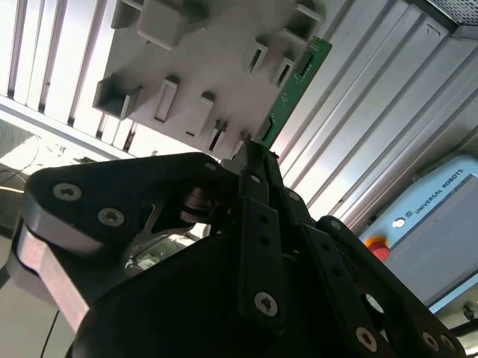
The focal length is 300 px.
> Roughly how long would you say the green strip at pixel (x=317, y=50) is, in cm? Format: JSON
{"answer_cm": 6}
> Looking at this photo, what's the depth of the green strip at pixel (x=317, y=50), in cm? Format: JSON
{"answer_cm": 16}
